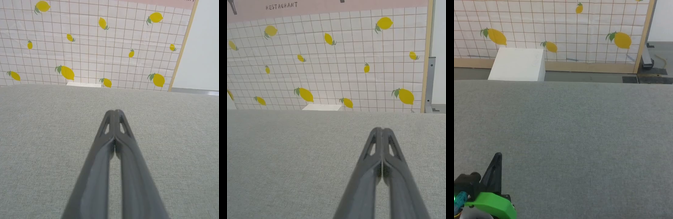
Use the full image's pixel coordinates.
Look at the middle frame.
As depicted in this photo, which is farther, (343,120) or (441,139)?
(343,120)

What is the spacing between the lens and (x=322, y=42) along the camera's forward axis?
94.1 centimetres

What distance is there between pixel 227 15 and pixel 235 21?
0.047m

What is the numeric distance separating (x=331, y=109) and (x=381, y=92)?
0.301 metres

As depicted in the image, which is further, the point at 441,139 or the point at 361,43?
the point at 361,43

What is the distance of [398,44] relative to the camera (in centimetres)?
79.7

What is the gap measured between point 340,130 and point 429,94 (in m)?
0.733

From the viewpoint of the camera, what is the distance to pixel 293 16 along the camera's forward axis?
93.6cm

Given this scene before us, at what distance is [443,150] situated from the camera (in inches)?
10.74

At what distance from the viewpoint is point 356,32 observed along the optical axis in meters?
0.852

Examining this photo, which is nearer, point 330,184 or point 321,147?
point 330,184

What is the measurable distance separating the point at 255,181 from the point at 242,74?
1.080 metres

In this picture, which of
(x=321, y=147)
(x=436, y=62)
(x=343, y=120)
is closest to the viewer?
(x=321, y=147)

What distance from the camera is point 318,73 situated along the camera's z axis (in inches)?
40.56

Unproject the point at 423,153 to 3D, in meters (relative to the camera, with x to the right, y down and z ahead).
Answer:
(0.147, 0.075, 0.276)

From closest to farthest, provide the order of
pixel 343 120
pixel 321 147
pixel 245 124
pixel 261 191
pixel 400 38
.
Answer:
pixel 261 191 → pixel 321 147 → pixel 343 120 → pixel 245 124 → pixel 400 38

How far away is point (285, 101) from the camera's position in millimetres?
1215

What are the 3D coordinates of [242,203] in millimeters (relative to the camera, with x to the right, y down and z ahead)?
(-130, 132, 270)

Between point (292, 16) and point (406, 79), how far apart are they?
0.638 meters

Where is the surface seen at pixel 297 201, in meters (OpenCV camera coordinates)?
(-0.051, 0.126, 0.251)

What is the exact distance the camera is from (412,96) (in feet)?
2.876

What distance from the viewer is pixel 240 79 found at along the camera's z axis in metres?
1.259

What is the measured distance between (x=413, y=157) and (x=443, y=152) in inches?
2.12
